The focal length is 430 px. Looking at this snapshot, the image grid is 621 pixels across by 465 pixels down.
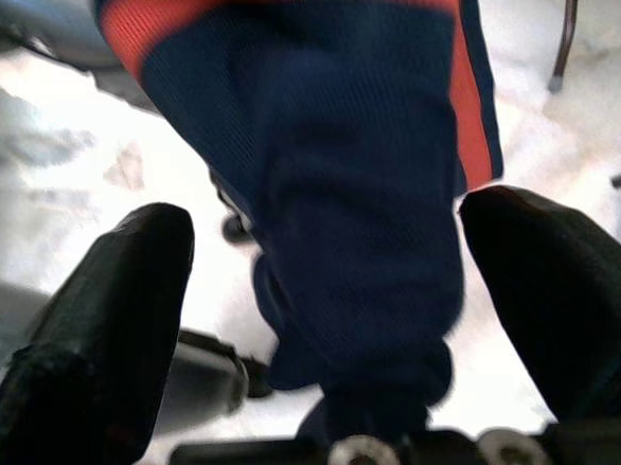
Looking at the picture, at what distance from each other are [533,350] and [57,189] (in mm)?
995

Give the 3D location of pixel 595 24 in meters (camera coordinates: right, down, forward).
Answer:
(0.583, -0.426, 0.876)

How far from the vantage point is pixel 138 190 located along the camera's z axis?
2.852 ft

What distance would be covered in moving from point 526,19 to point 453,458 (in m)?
1.05

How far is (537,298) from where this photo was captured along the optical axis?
0.07 metres

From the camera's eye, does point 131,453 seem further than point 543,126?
No

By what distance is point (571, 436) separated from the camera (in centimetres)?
5.5

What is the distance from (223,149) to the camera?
9.8 cm

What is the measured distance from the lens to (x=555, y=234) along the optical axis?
73 millimetres

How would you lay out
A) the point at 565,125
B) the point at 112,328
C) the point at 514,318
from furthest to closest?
1. the point at 565,125
2. the point at 514,318
3. the point at 112,328

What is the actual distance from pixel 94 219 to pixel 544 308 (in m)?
0.92

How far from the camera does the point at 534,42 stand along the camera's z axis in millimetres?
877

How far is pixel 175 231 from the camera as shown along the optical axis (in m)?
0.09

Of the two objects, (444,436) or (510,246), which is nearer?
(444,436)

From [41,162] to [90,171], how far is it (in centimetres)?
11.5

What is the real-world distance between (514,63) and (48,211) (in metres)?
1.01

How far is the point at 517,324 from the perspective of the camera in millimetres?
82

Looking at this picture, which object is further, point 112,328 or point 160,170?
point 160,170

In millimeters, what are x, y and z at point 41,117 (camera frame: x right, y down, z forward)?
(-592, -254, 928)

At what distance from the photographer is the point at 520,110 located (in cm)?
84.5

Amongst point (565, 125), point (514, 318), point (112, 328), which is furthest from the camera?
point (565, 125)

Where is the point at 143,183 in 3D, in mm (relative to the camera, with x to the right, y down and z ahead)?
(-344, -101, 872)
